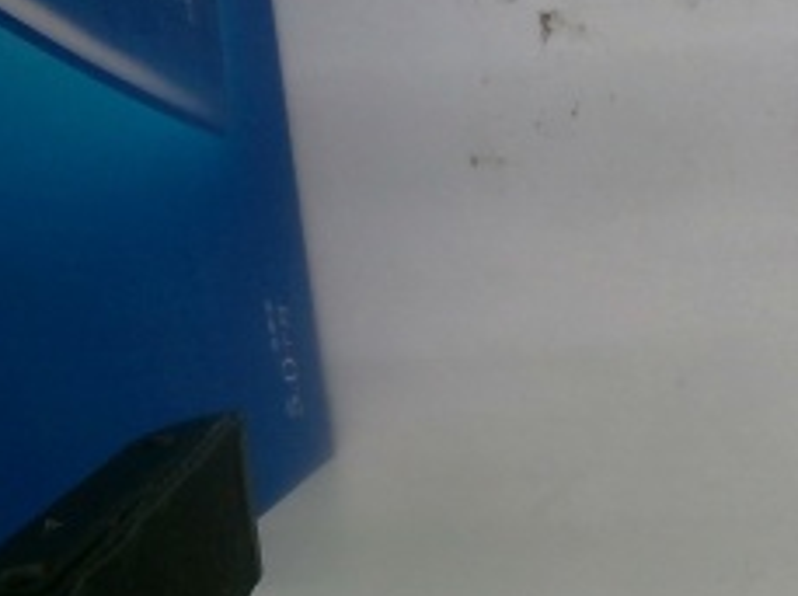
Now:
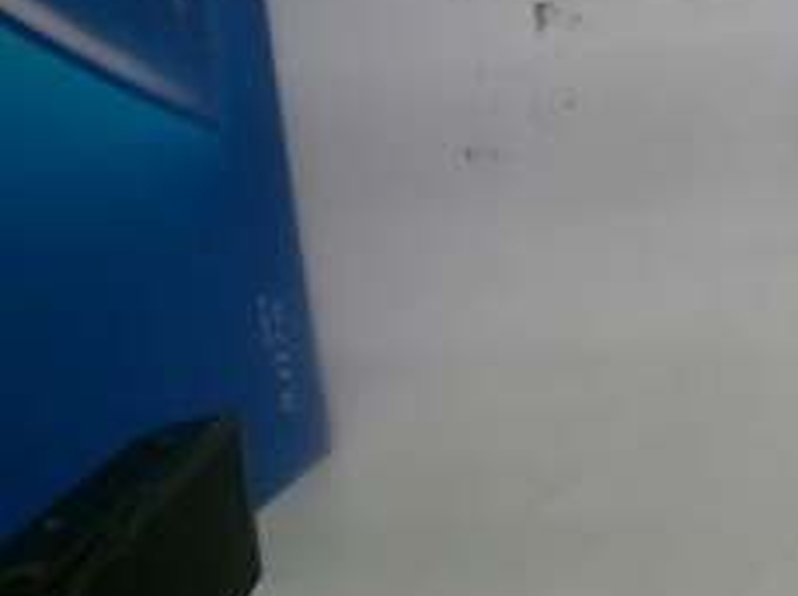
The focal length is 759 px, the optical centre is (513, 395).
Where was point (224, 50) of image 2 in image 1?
[233, 57]
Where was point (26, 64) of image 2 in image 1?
[43, 74]
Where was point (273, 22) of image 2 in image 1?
[281, 29]
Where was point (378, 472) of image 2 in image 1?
[381, 475]
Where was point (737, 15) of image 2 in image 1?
[740, 26]
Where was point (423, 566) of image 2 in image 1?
[425, 568]
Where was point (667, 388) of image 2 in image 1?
[668, 394]
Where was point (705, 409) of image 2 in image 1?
[706, 415]
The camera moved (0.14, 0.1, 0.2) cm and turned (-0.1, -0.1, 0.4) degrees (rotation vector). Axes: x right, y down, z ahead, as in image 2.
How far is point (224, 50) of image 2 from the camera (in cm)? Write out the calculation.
Same point in image 1: (233, 57)
Lens distortion: small
Without the rotation = (233, 57) rotated by (0.1, 0.1, -0.4) degrees = (232, 58)
Disparity in x = 232 - 224 = 8 px, too small to triangulate
Depth ≈ 18.4 cm
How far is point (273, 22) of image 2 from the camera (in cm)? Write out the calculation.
Same point in image 1: (281, 29)
Lens distortion: small
Without the rotation = (281, 29) rotated by (0.1, 0.1, -0.4) degrees = (280, 29)
Disparity in x = 280 - 273 = 7 px, too small to triangulate
Depth ≈ 21.5 cm
